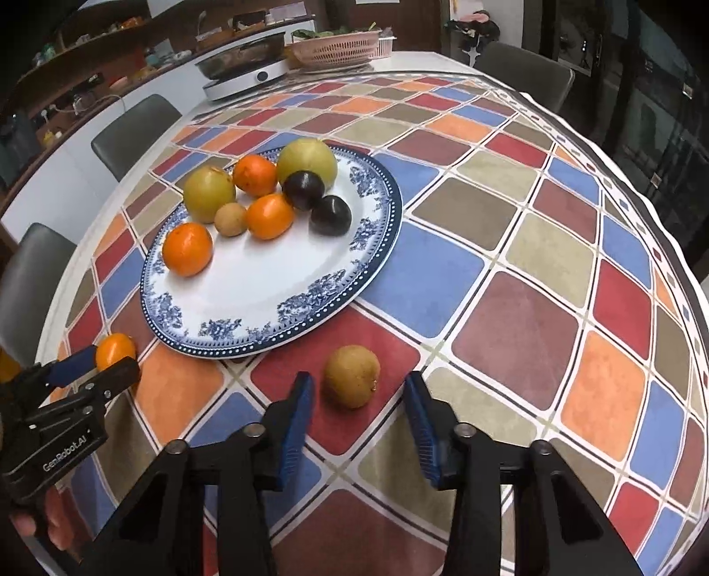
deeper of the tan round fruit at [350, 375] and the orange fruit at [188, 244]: the orange fruit
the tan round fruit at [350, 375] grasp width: 2.3 cm
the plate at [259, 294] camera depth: 16.2 cm
